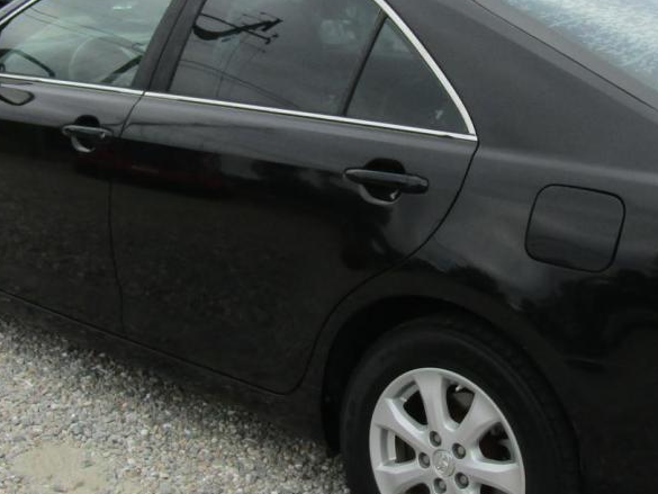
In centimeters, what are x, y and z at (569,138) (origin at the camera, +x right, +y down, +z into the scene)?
(53, -24, 245)

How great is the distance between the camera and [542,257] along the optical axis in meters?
2.40

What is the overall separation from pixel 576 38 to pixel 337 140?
2.10ft

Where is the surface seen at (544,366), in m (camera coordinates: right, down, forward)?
(0.47, 0.26, 2.42)

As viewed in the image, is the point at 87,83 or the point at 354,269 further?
the point at 87,83

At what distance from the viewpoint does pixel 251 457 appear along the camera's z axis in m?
3.47

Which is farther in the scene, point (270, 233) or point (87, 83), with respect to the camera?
point (87, 83)

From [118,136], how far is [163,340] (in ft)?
2.02

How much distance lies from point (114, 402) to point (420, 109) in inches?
66.0

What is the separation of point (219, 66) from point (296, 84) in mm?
314

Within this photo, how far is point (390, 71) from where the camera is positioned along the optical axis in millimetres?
2815

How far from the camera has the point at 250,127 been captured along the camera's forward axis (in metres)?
3.03

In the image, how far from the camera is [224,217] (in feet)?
10.1

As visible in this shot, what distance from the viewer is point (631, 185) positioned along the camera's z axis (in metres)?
2.34

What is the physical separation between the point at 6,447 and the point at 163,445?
48 cm

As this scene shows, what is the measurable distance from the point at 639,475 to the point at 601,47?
1002 mm

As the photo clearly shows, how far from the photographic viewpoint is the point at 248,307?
3066 millimetres

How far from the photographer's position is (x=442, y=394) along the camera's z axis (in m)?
2.65

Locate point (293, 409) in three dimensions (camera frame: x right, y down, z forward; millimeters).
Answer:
(-94, 432, 3054)

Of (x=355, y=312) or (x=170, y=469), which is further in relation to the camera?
(x=170, y=469)

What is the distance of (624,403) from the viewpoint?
7.66 ft
